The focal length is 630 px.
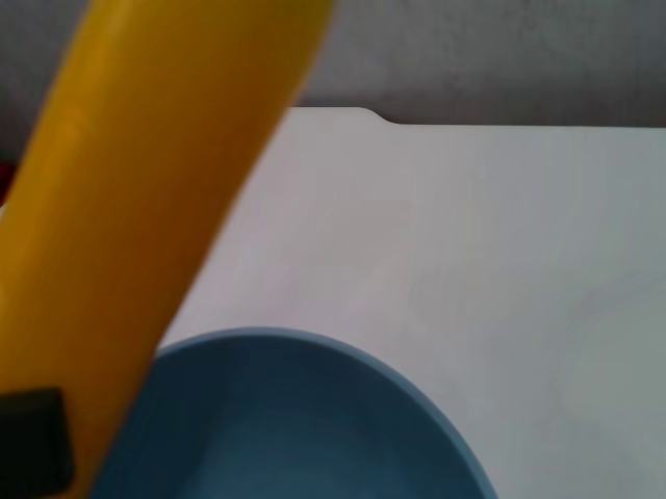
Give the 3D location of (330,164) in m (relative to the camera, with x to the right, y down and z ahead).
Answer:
(-0.008, -0.075, 0.549)

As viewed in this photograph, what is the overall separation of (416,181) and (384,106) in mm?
112

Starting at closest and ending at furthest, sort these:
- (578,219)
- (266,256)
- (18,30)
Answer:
(578,219) < (266,256) < (18,30)

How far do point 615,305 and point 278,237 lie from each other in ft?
0.833

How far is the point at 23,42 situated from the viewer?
28.78 inches

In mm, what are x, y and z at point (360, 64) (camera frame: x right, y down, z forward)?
(18, -160, 543)

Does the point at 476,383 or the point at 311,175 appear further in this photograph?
the point at 311,175

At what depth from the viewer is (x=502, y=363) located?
34.8 centimetres

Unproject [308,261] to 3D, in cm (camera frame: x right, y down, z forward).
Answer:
(-2.3, 0.8, 46.7)

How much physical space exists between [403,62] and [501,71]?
0.266 feet

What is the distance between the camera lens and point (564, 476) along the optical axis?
294 millimetres

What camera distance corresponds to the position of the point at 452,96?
0.527 metres

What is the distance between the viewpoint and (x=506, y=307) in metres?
0.374

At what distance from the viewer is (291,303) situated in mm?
441

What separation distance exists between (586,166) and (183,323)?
30.7cm

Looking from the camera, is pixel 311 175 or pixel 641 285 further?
pixel 311 175

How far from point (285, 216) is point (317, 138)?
0.105m

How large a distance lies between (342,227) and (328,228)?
0.042 feet

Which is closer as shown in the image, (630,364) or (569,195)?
(630,364)

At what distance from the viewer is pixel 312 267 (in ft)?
1.509

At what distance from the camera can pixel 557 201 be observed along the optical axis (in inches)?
16.66

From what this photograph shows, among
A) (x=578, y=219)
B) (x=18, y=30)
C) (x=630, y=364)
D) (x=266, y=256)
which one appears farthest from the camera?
(x=18, y=30)

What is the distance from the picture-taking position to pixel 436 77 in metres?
0.518
